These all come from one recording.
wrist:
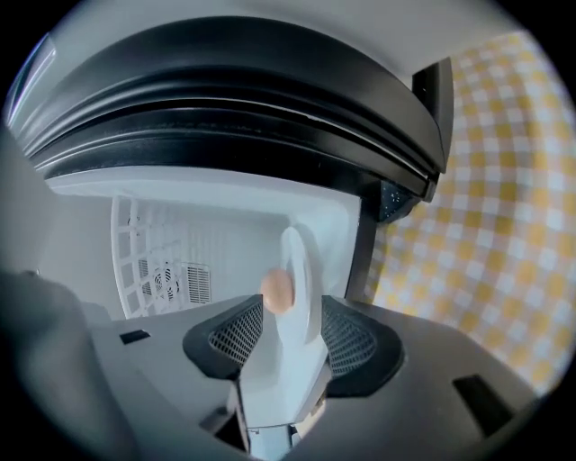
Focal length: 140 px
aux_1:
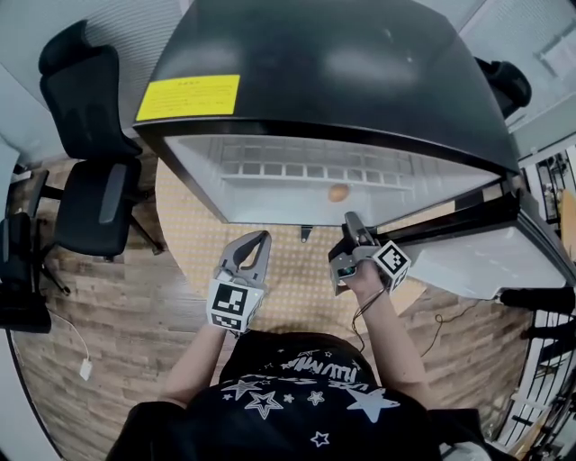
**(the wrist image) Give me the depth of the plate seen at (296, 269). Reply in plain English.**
Measured from the camera, the plate seen at (296, 269) is 15.0 centimetres away.

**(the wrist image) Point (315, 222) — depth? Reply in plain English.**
The picture puts point (315, 222) at a depth of 12.9 centimetres.

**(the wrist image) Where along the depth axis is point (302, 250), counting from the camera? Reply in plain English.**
Seen from the camera, point (302, 250) lies at a depth of 13.0 centimetres.

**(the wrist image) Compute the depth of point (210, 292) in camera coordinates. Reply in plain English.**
The camera's distance to point (210, 292) comes out to 26.7 centimetres.

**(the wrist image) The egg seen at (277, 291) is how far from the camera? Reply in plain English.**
From the lens, the egg seen at (277, 291) is about 15.1 centimetres away.

